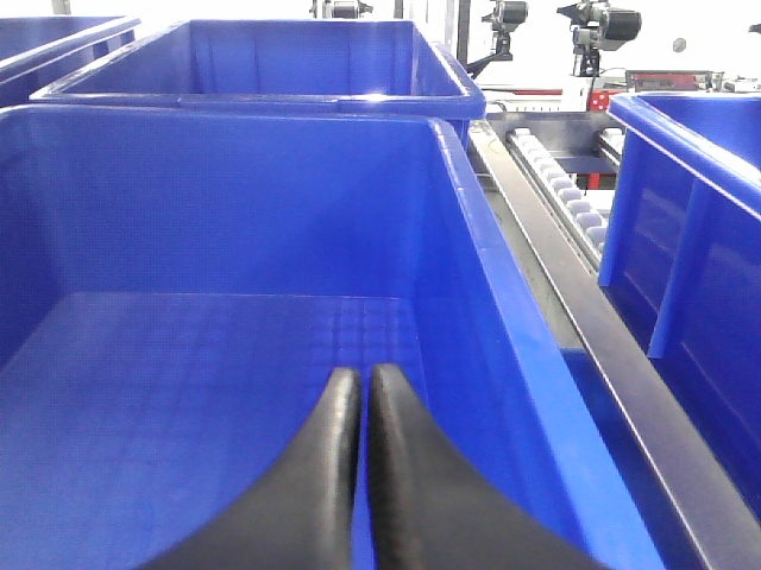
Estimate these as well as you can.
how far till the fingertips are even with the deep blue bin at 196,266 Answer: Still 34.9 centimetres.
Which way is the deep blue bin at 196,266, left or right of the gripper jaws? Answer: Left for the deep blue bin at 196,266.
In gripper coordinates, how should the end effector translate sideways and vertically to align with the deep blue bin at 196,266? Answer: It's 13.4 centimetres left and 11.2 centimetres down in the gripper's frame.
